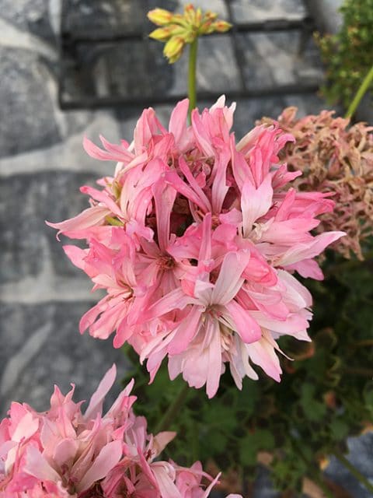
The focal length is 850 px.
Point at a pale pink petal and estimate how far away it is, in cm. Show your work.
Pixel: (100, 394)
Edge pixels: (87, 419), (114, 363)
Apparent size = √((114 − 87)² + (419 − 363)²) = 62 px
Actual size ≈ 1.9 cm
Depth = focal length × actual size / apparent size = 850 × 1.9 / 62 = 26.0 cm
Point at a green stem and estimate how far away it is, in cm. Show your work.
Pixel: (192, 76)
Edge pixels: (189, 121), (196, 36)
Apparent size = √((196 − 189)² + (121 − 36)²) = 85 px
Actual size ≈ 3.0 cm
Depth = focal length × actual size / apparent size = 850 × 3.0 / 85 = 30.0 cm
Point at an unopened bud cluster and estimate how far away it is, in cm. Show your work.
Pixel: (183, 28)
Edge pixels: (149, 35), (228, 22)
Apparent size = √((228 − 149)² + (35 − 22)²) = 80 px
Actual size ≈ 2.9 cm
Depth = focal length × actual size / apparent size = 850 × 2.9 / 80 = 30.8 cm
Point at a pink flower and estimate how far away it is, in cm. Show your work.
Pixel: (199, 247)
Edge pixels: (178, 104), (215, 391)
Apparent size = √((215 − 178)² + (391 − 104)²) = 289 px
Actual size ≈ 8.0 cm
Depth = focal length × actual size / apparent size = 850 × 8.0 / 289 = 23.5 cm
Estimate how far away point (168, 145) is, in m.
0.240
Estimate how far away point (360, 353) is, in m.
0.349
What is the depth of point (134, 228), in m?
0.232
